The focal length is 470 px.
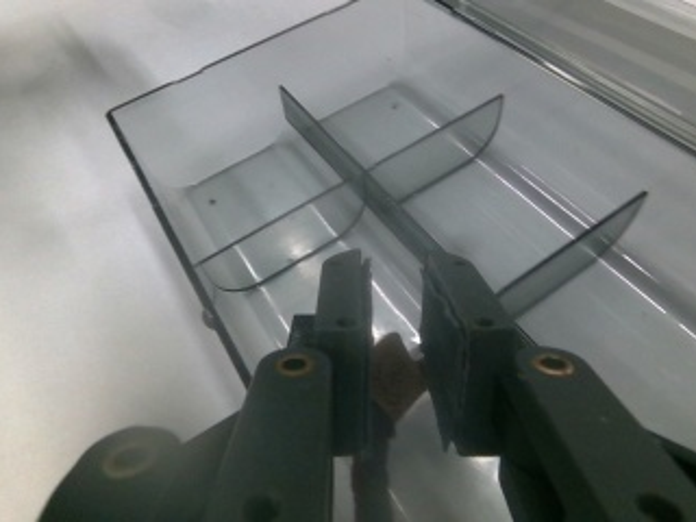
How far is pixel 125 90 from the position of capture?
9.51 inches

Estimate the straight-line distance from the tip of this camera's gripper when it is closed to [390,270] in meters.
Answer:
0.046

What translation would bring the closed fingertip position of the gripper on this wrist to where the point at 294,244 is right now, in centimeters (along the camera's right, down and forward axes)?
(-2.8, -1.2, 5.5)

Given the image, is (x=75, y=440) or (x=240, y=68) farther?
(x=240, y=68)

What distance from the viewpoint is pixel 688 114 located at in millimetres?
184

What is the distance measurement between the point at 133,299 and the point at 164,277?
0.013m

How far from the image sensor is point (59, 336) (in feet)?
0.534

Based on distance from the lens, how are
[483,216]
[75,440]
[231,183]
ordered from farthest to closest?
[231,183]
[483,216]
[75,440]

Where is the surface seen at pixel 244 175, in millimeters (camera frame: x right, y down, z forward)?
(-42, -35, 194)

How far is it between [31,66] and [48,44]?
21mm

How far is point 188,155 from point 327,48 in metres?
0.073

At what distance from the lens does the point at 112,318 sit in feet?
0.537

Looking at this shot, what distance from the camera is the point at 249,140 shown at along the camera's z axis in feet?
0.653

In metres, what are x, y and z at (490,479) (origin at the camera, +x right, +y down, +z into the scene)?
(0.037, 0.056, 0.121)

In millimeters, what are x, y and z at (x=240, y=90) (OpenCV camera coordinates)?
(-40, -64, 176)

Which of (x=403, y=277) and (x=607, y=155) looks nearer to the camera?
(x=403, y=277)

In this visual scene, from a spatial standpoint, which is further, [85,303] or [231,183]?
[231,183]

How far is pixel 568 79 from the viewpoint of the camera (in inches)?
8.00

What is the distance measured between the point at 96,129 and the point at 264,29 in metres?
0.103

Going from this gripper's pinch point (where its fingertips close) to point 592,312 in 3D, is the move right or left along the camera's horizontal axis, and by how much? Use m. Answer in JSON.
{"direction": "right", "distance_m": 0.064}

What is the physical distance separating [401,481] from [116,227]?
0.469ft

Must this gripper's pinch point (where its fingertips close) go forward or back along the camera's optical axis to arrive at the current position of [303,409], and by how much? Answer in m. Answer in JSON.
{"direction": "back", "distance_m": 0.054}

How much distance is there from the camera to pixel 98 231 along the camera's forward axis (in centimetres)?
18.8

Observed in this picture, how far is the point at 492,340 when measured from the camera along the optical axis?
0.232 feet

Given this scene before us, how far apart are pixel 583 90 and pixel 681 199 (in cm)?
6.5

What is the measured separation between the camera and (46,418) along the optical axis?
0.147 meters

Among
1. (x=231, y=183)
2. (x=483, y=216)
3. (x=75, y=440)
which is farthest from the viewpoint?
(x=231, y=183)
